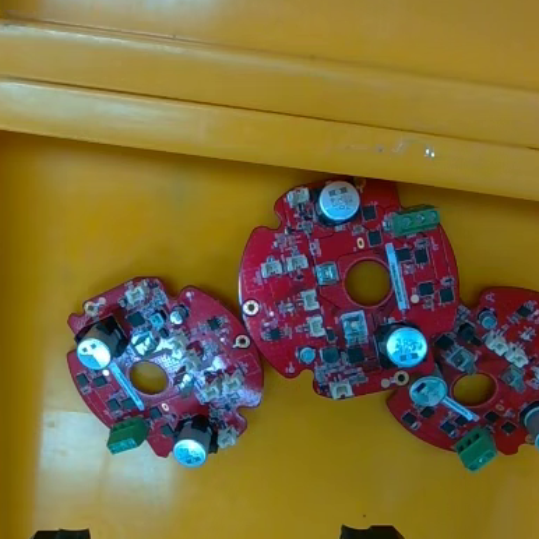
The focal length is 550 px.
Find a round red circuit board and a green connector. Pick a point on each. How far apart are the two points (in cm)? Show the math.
Round red circuit board: pixel (525, 348), depth ≈ 23.9 cm
Green connector: pixel (478, 447), depth ≈ 25.8 cm
Gap across the image ≈ 5.1 cm
Depth gap = 25.8 - 23.9 = 1.9 cm
Distance = √(gap across the image² + depth gap²) = √(5.1² + 1.9²) = 5.4 cm
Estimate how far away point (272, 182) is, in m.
0.23
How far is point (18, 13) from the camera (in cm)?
21.2
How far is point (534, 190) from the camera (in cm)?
16.7
